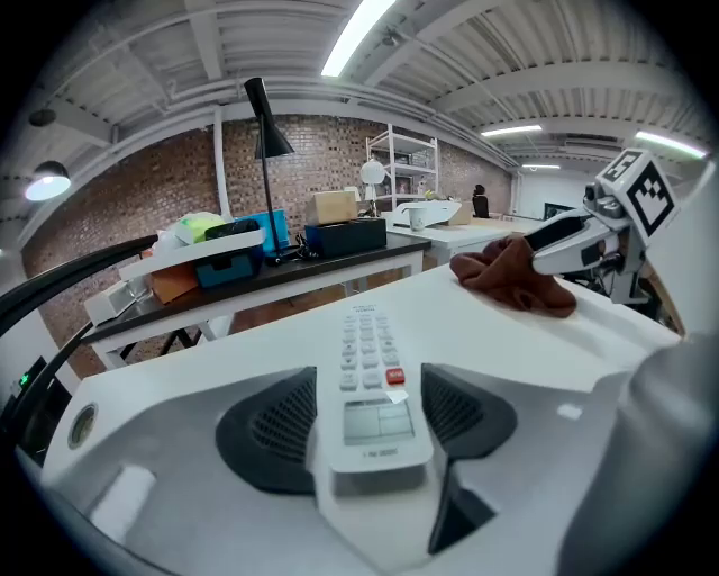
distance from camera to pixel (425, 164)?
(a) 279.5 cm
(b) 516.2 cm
a
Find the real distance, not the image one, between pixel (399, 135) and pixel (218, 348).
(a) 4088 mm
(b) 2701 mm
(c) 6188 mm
b
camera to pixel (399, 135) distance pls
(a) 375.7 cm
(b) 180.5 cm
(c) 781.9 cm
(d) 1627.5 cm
b
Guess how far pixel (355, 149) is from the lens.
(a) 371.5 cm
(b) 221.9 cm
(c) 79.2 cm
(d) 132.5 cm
b
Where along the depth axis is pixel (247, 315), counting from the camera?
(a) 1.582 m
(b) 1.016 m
a
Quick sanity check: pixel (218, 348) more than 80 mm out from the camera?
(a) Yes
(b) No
a
